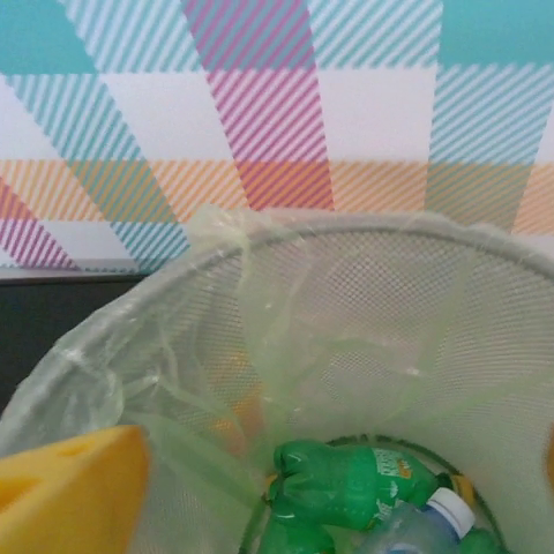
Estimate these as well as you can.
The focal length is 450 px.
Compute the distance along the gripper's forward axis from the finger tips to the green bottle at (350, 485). Around 16.2 cm forward.
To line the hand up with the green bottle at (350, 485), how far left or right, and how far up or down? The move is 0.6 cm right and 20.9 cm down.
